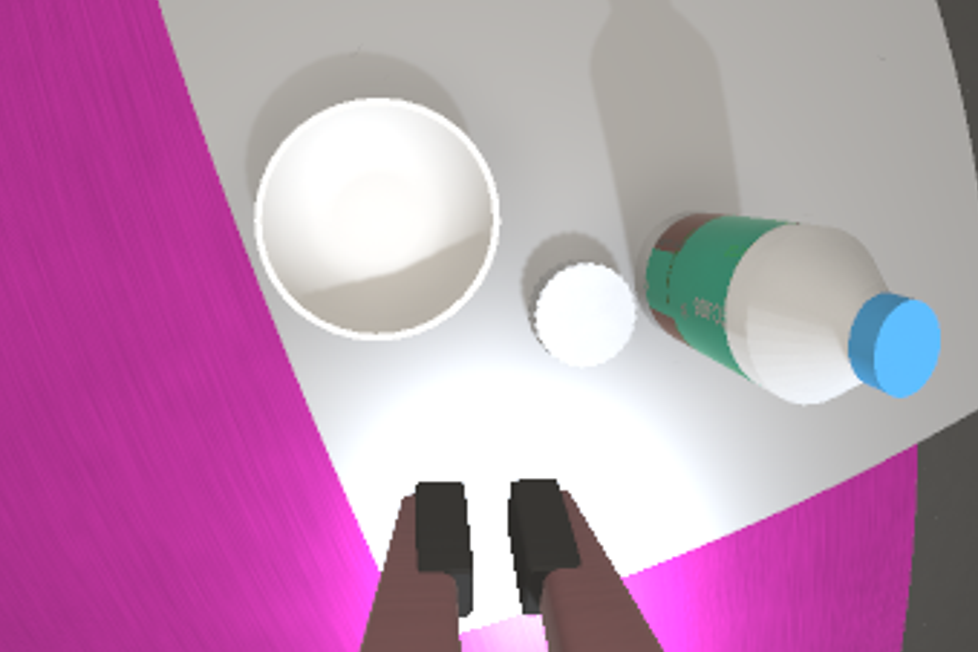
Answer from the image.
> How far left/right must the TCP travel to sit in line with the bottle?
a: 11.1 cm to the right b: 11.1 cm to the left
a
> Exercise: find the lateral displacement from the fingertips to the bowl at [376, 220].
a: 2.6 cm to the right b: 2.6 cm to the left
b
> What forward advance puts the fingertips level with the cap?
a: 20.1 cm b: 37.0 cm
a
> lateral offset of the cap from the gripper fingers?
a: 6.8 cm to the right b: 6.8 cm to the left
a
